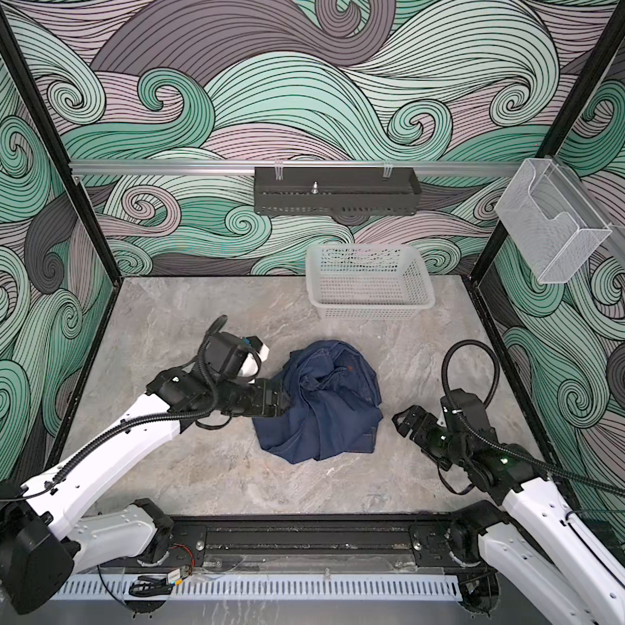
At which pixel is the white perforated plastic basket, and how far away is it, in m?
(345, 280), 1.239 m
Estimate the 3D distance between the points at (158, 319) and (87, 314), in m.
0.21
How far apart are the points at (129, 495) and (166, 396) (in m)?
0.41
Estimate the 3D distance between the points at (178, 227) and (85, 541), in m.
0.86
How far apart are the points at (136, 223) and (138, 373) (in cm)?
44.8
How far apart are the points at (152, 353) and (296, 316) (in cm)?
42.8
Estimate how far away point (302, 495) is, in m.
0.82
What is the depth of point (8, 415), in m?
0.79
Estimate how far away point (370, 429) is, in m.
0.87
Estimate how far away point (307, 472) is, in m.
0.85
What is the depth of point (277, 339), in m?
1.09
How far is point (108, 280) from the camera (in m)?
1.25
